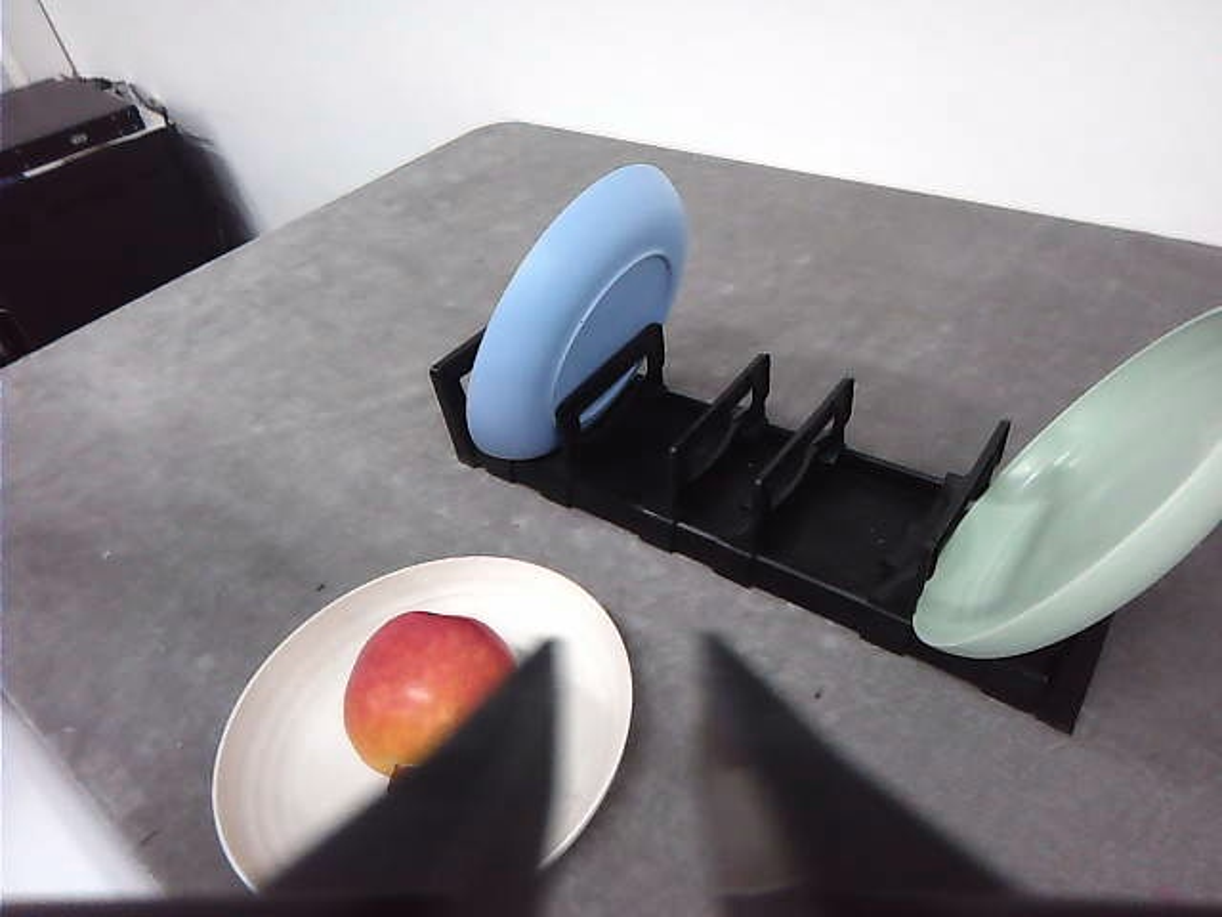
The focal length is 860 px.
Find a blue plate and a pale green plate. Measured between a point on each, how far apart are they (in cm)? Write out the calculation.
Blue plate: at (600, 276), depth ≈ 46.3 cm
Pale green plate: at (1114, 491), depth ≈ 43.9 cm
Offset in the image plane ≈ 28.4 cm
Depth offset = 46.3 - 43.9 = 2.4 cm
Straight-line distance = √(offset in the image plane² + depth offset²) = √(28.4² + 2.4²) = 28.5 cm
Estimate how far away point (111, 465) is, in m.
0.652
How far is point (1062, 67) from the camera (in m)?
0.683
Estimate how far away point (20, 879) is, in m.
0.407
